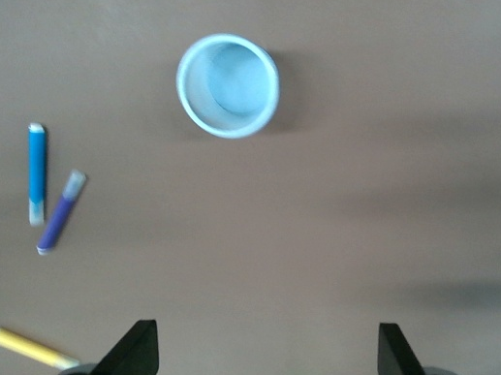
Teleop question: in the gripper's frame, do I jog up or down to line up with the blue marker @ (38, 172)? up
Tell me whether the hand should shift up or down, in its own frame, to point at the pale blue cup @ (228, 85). up
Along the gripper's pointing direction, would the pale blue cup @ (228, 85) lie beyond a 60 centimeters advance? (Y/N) N
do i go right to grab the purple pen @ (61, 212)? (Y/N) N
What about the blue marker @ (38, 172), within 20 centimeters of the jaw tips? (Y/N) N
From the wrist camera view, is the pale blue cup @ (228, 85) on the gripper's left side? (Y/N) Y
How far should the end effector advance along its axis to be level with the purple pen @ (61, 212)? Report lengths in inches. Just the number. 12.9
